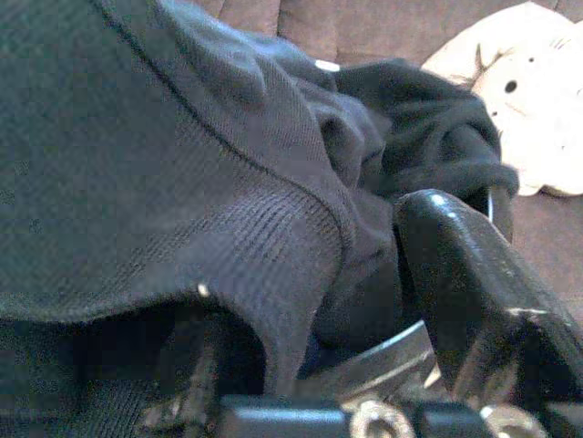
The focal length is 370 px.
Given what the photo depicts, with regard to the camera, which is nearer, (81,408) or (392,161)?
(81,408)

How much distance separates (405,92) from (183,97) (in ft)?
0.703

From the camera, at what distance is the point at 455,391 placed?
0.222ft

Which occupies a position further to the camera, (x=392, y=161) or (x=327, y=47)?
(x=327, y=47)

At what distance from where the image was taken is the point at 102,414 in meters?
0.074

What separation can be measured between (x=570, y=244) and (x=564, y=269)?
6.0 cm

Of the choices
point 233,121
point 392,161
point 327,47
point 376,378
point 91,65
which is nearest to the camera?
point 91,65

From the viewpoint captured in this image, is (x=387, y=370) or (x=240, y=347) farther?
(x=387, y=370)

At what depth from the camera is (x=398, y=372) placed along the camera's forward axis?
0.102 m

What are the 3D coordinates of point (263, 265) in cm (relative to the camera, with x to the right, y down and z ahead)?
(-0.5, 0.9, 6.5)

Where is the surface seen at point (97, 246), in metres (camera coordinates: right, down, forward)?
(-0.034, 0.006, 0.065)

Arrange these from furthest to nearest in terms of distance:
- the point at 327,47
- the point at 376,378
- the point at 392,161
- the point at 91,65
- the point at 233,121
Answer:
the point at 327,47, the point at 392,161, the point at 376,378, the point at 233,121, the point at 91,65

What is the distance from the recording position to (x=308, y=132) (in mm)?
96

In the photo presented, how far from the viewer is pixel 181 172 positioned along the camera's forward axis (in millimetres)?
73

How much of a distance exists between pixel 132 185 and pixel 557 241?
73.8 cm

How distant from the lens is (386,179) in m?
0.239

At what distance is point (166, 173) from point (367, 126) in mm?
153

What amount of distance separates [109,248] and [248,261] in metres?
0.025

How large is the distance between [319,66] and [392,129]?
6.5cm

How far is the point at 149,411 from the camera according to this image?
0.057 m

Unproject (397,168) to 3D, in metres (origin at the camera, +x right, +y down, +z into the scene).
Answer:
(0.071, -0.030, 0.243)

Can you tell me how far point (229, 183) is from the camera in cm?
7.7

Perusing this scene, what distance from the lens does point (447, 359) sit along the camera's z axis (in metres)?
0.071
